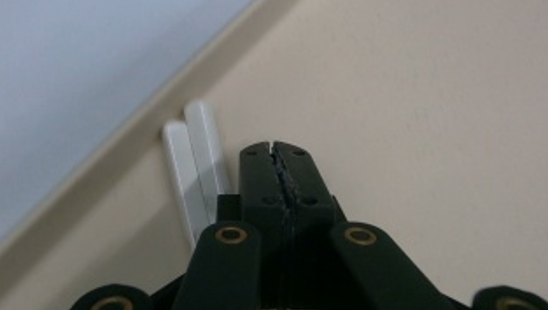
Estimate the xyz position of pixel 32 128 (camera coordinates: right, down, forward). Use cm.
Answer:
(-7.9, -0.9, 11.7)

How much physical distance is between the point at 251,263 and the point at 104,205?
0.067m

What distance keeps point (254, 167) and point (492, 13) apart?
126 millimetres

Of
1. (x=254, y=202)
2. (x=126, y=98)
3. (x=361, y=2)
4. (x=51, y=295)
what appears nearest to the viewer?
(x=254, y=202)

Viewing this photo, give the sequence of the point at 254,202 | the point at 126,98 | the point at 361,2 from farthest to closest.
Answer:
the point at 361,2 → the point at 126,98 → the point at 254,202

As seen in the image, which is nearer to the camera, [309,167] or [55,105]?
[309,167]

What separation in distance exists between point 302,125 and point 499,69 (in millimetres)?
80

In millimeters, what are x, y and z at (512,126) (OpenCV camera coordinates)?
(83, -10, 141)

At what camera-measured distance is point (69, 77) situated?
12.4cm

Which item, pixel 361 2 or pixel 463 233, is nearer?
pixel 463 233

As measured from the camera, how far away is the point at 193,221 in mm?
112

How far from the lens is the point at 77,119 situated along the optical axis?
120mm

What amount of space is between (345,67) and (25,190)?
114mm

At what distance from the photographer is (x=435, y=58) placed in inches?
5.71

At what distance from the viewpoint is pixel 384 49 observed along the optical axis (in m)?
0.143

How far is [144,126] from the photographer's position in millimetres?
113

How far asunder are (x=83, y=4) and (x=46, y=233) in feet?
0.277

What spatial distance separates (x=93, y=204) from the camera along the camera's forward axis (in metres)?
0.109

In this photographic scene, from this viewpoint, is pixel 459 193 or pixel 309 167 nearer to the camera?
pixel 309 167

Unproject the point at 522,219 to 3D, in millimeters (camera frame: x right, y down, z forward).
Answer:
(80, 21, 130)

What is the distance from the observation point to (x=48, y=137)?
11.6 centimetres

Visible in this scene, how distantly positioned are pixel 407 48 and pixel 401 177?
1.98 inches

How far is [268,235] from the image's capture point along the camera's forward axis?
76 mm
